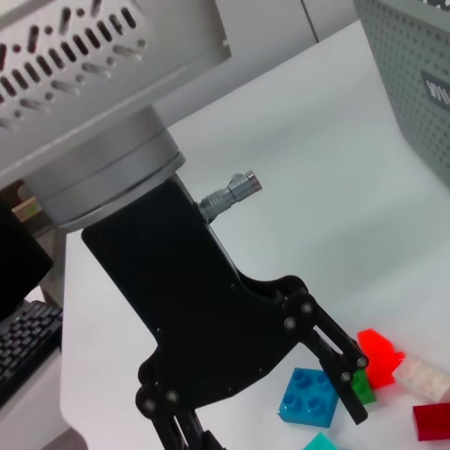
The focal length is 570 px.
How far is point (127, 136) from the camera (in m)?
0.20
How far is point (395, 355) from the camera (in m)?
0.32
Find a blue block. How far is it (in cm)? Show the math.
Location: (310, 398)
Opposite edges: (302, 422), (318, 370)
Apparent size = √((318 − 302)² + (422 − 370)²) = 54 px
Physical size ≈ 3.1 cm
Depth = focal length × physical size / apparent size = 570 × 3.1 / 54 = 32.7 cm
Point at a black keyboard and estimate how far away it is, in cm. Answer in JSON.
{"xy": [31, 332], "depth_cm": 83.1}
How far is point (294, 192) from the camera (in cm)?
50.5
